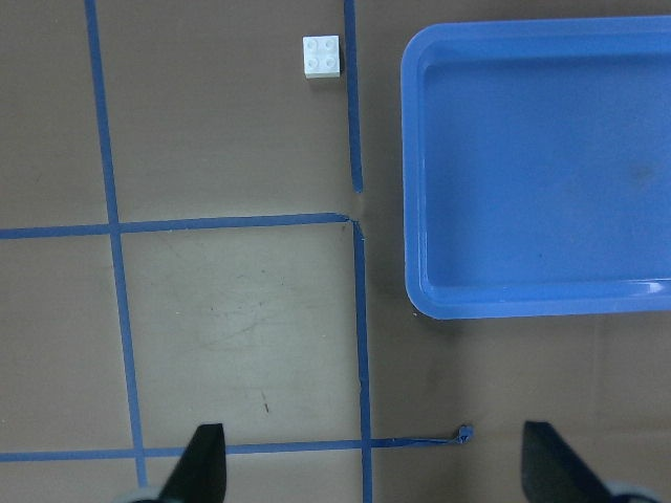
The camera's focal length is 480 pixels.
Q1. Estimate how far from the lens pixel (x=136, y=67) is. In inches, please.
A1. 18.4

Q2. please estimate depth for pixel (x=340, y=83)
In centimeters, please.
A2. 46.7

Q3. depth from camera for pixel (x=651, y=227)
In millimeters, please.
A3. 479

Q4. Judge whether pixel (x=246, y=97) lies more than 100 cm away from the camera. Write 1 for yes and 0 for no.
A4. 0

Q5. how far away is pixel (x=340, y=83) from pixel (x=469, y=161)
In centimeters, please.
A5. 14.6

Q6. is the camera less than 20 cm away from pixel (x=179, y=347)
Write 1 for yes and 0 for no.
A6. 0

